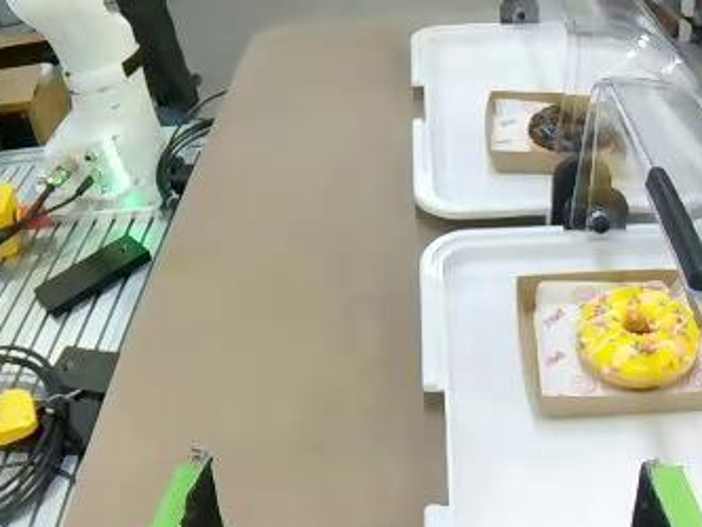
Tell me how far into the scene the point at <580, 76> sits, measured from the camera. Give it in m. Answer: 0.606 metres
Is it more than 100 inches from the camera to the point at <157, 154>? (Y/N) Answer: N
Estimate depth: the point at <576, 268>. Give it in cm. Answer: 61.7 centimetres
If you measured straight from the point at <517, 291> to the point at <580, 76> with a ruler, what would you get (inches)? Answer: 7.5 inches
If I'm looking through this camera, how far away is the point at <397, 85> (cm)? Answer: 95.2 centimetres
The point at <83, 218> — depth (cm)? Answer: 105.2 centimetres
